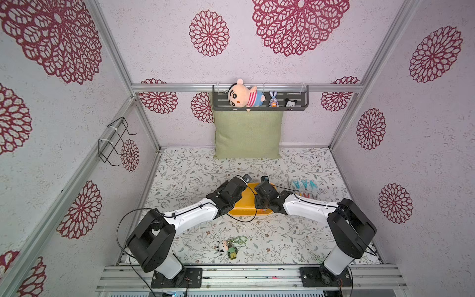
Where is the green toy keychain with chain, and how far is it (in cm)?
(232, 251), 80.8 cm
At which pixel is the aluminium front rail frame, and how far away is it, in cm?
(369, 277), 77.1 cm
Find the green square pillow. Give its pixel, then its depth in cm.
(240, 134), 103.1 cm
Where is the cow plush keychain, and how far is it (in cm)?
(222, 247), 81.5 cm
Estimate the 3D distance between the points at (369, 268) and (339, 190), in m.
0.39
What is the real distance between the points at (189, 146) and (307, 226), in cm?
87.3
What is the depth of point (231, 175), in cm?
109.7
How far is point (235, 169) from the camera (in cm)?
112.8
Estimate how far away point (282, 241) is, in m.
0.85
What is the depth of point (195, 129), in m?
1.19
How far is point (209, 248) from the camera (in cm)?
83.4
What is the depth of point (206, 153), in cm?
121.3
